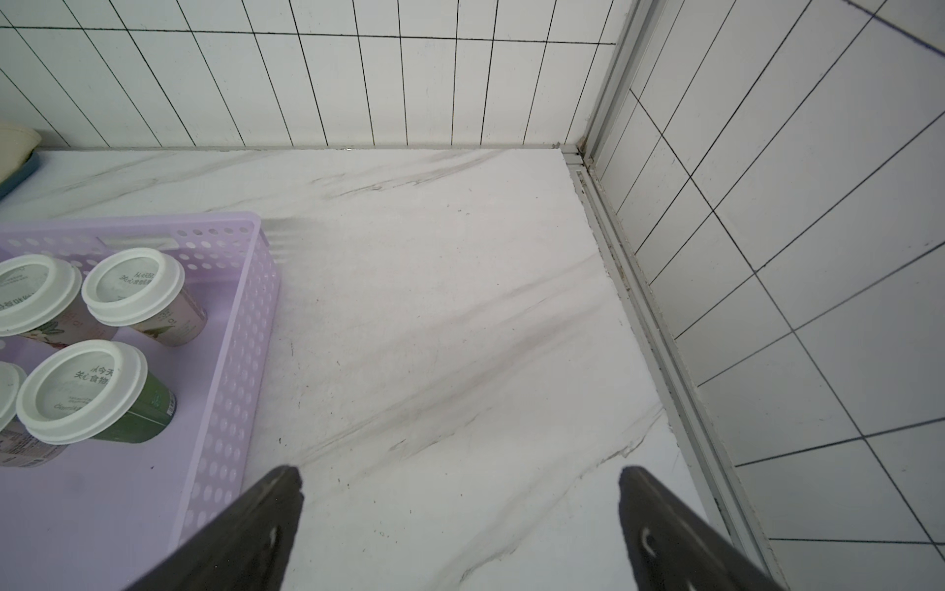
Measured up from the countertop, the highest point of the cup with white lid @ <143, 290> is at 84 mm.
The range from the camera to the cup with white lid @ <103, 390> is 236 mm.
